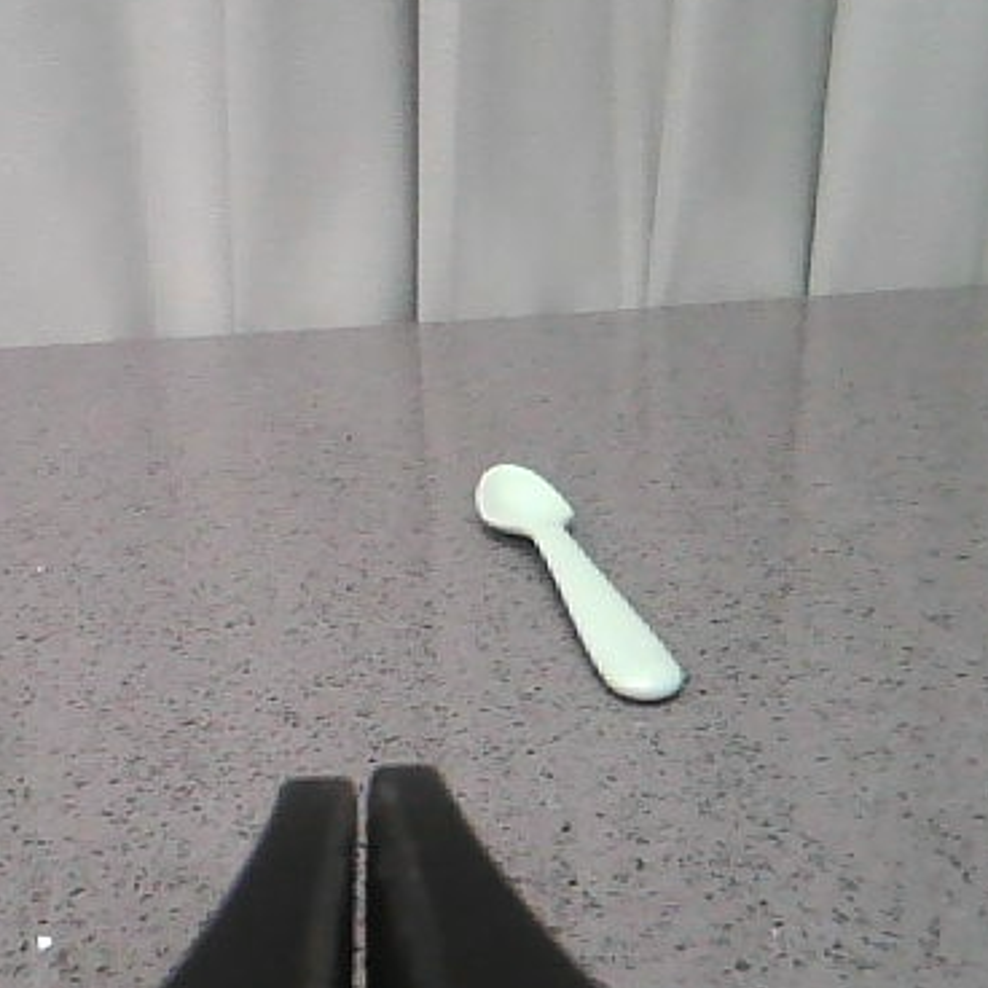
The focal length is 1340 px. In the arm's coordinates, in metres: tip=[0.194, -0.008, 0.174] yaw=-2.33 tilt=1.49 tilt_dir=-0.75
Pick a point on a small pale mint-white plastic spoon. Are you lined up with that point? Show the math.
Small pale mint-white plastic spoon: pixel (522, 503)
Where the gripper would land if it went straight down: below the picture
Offset right in the picture ≈ 0.066 m
Offset up in the picture ≈ 0.341 m
Picture right, in the arm's axes = (cos(yaw), sin(yaw)) = (cos(-2.33), sin(-2.33)) = (-0.688, -0.725)
Picture up, in the arm's axes = (-sin(yaw), cos(yaw)) = (0.725, -0.688)
Move = offset right × picture right + offset up × picture up = 0.066 × (-0.688, -0.725) + 0.341 × (0.725, -0.688) = (0.202, -0.282) m
Goal = tip + move = (0.194, -0.008) + (0.202, -0.282) = (0.396, -0.290) m
Length of the move = √(0.202² + (-0.282)²) = 0.347 m
Lined up (within 0.02 m)? 0.347 ≥ 0.02, so no
